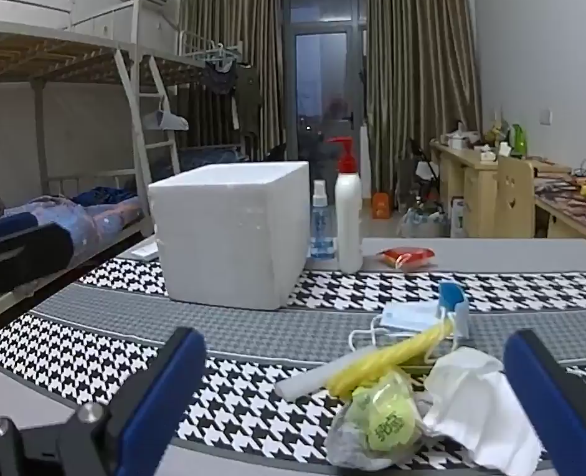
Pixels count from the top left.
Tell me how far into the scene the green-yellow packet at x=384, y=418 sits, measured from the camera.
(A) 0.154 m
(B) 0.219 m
(B)
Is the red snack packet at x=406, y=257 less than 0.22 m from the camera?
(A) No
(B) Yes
(A)
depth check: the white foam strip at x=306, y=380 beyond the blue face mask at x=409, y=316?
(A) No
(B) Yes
(A)
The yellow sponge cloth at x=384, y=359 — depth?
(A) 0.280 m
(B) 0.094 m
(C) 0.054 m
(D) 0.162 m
(A)
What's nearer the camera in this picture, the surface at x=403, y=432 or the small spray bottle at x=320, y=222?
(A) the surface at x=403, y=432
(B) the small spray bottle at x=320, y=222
(A)
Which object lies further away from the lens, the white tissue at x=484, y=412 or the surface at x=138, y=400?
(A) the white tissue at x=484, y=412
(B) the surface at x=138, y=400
(A)
